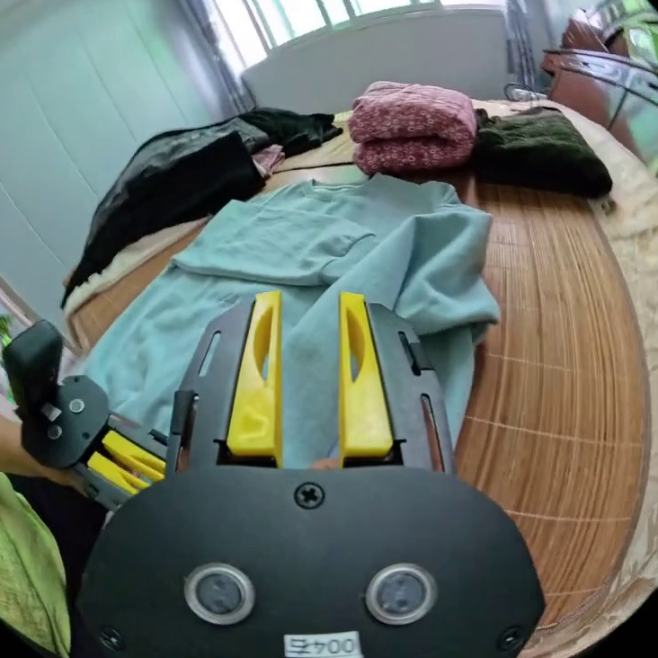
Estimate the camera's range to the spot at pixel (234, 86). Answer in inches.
about 64.2 in

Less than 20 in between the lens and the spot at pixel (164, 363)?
yes

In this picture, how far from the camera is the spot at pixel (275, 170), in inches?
about 29.2 in

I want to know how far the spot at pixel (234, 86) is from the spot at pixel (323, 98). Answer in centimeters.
about 96.5 cm

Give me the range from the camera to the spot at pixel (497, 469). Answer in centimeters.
about 17.0 cm

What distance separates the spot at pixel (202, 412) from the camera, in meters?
about 0.067 m

